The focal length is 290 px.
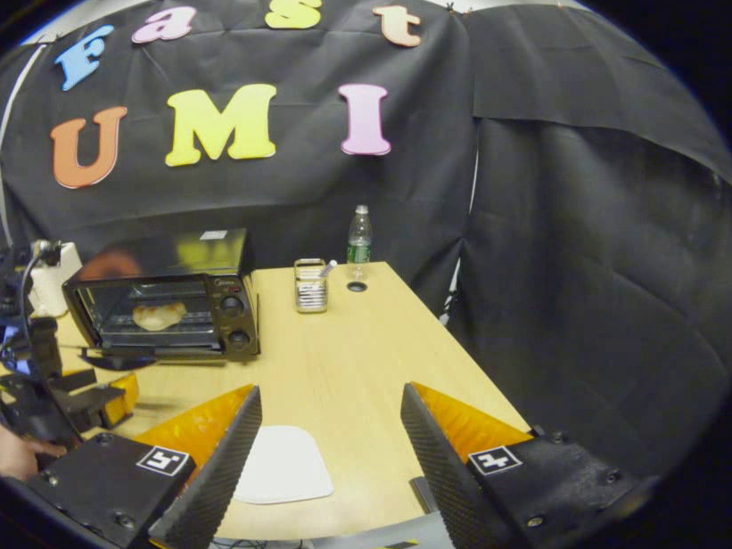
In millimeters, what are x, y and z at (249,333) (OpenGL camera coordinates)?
(-194, -113, -442)

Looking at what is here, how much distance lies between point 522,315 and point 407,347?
563mm

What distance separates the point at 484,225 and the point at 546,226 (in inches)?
10.93

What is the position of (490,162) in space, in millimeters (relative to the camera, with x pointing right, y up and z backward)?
(479, 468, -924)

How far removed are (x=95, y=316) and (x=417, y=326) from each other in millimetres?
649

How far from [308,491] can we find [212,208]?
2.901 ft

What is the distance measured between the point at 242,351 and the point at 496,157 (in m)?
1.047

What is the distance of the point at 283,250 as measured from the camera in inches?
36.94

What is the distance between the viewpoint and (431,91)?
854 mm

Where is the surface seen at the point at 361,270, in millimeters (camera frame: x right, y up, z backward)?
(-12, 13, -806)

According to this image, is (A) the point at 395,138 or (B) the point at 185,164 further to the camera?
(A) the point at 395,138

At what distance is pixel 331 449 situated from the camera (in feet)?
1.012

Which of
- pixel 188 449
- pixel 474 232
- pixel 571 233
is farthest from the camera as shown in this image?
pixel 474 232

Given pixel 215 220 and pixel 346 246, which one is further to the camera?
pixel 346 246

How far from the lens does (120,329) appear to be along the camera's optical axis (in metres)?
0.370

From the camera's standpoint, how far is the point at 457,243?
1.142 meters

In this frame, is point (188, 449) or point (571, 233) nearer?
point (188, 449)

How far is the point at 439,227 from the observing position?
109.8 centimetres

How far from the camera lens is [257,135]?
0.772m

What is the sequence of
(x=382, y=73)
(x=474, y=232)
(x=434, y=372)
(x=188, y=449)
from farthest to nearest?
(x=474, y=232) → (x=382, y=73) → (x=434, y=372) → (x=188, y=449)

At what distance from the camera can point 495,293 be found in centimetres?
98.1

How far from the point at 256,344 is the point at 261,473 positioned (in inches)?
10.13

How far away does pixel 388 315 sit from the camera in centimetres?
63.9
